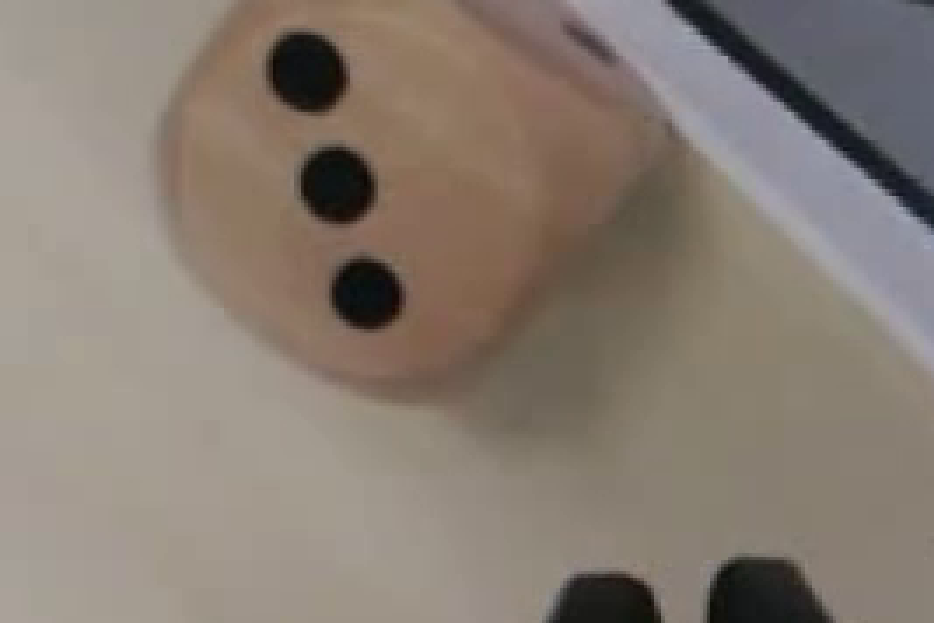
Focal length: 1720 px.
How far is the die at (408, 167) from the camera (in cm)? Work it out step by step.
Real size ≈ 2.9 cm
Opposite edges: (225, 16), (543, 279)
Size in the image = √((543 − 225)² + (279 − 16)²) = 413 px
Depth = focal length × real size ÷ size in the image = 1720 × 2.9 ÷ 413 = 12.1 cm
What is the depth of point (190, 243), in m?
0.126
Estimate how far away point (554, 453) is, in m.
0.155
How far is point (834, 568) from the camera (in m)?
0.154
